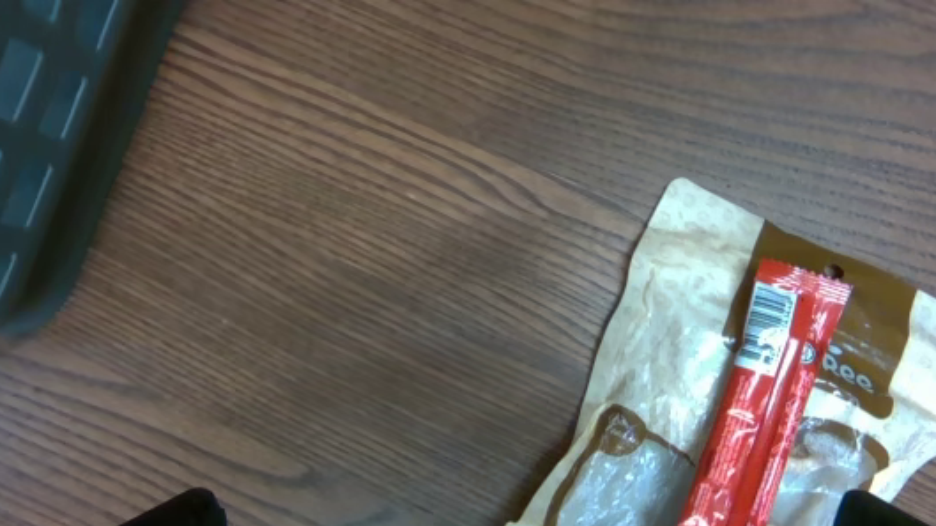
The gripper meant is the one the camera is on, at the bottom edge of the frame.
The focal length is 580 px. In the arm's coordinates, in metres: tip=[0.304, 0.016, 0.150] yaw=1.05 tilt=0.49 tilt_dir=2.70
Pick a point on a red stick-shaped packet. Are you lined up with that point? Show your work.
Red stick-shaped packet: at (798, 300)
Where the gripper would land: (533, 409)
Gap right in the image ≈ 0.099 m
Gap up in the image ≈ 0.045 m
Image right, in the arm's axes = (cos(yaw), sin(yaw)) = (cos(1.05), sin(1.05)) = (0.498, 0.867)
Image up, in the arm's axes = (-sin(yaw), cos(yaw)) = (-0.867, 0.498)
Move = gap right × image right + gap up × image up = 0.099 × (0.498, 0.867) + 0.045 × (-0.867, 0.498) = (0.010, 0.108) m
Target = tip + move = (0.304, 0.016) + (0.010, 0.108) = (0.314, 0.124) m
Distance to move = √(0.010² + 0.108²) = 0.108 m
Lined up (within 0.02 m)? 0.108 ≥ 0.02, so no
